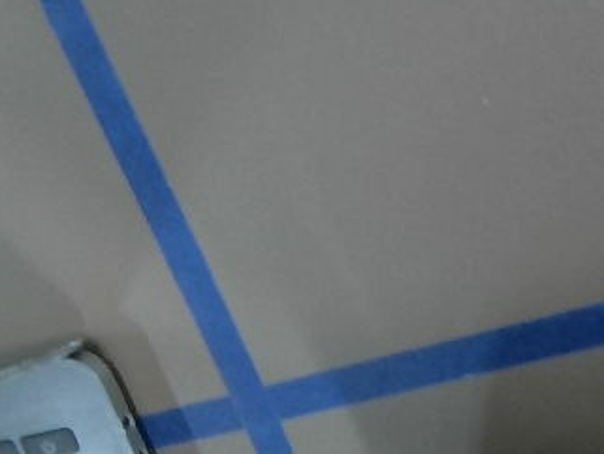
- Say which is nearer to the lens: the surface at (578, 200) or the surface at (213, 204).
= surface at (578, 200)
